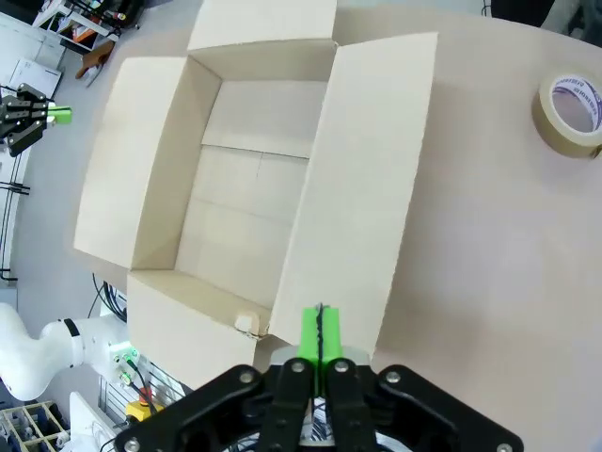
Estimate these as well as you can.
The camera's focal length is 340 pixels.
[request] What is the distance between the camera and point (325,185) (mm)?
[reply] It's 340 mm away.
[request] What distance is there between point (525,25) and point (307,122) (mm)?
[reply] 372 mm
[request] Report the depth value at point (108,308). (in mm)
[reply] Roughly 803 mm.
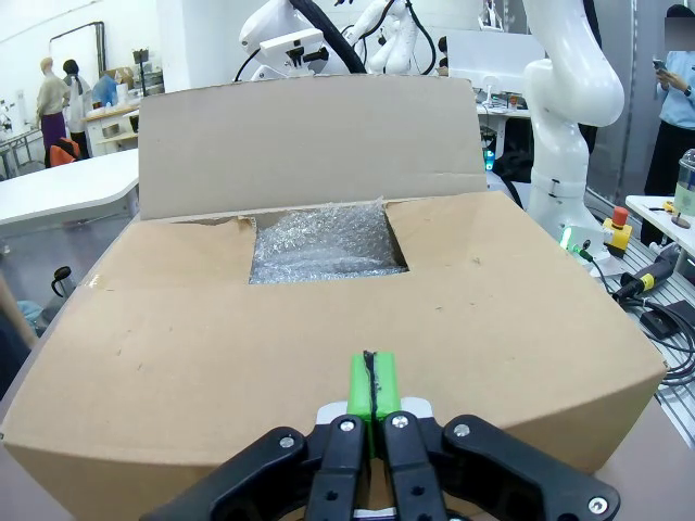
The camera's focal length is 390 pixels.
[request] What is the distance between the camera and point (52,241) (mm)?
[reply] It's 2697 mm away.
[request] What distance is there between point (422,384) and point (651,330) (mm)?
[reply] 610 mm
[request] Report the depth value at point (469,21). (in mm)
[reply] Roughly 3817 mm.
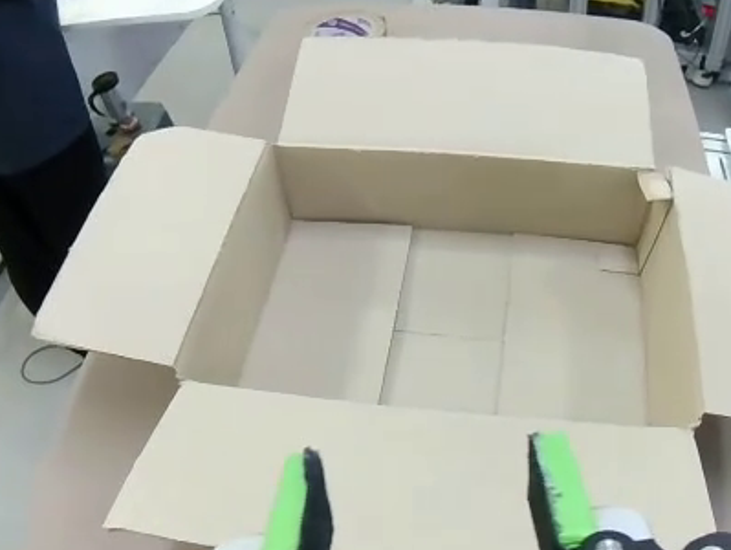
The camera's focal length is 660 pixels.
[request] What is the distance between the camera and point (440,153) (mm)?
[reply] It's 574 mm away.
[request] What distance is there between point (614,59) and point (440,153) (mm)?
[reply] 203 mm
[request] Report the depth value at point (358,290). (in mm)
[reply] Roughly 605 mm.
